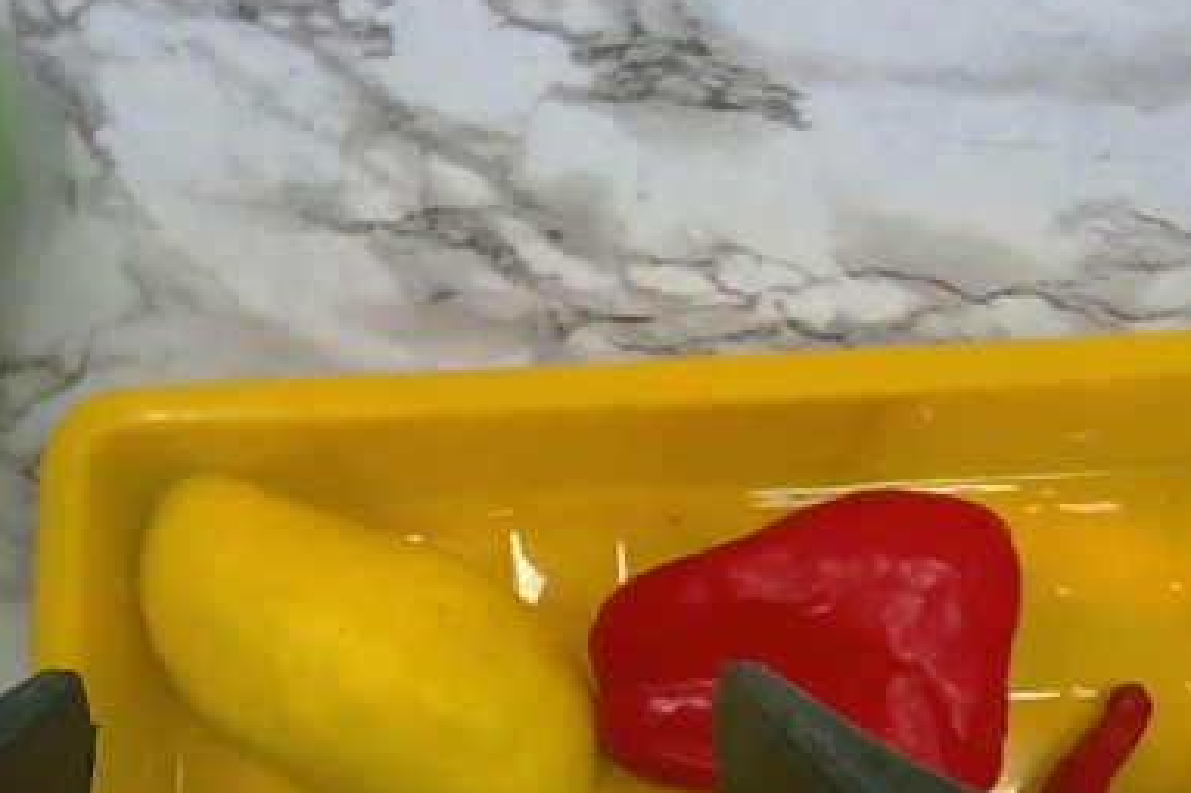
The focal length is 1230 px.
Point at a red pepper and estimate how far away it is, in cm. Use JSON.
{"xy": [878, 598], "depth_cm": 24.8}
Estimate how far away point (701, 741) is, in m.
0.26
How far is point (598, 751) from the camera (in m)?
0.28
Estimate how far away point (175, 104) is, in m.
0.36
